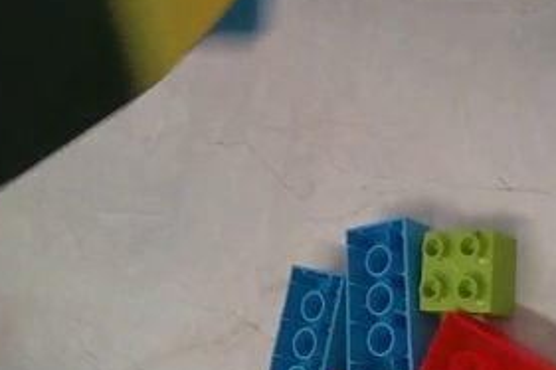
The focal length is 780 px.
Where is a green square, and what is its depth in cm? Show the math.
Position in the image: (469, 272)
Edges: (420, 269), (515, 273)
Size in the image = √((515 - 420)² + (273 - 269)²) = 95 px
Real size ≈ 3.7 cm
Distance from the camera = focal length · real size / size in the image = 780 · 3.7 / 95 = 30.4 cm
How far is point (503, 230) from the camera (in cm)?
31.5
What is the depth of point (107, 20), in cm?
12.5
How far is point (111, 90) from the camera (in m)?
0.131
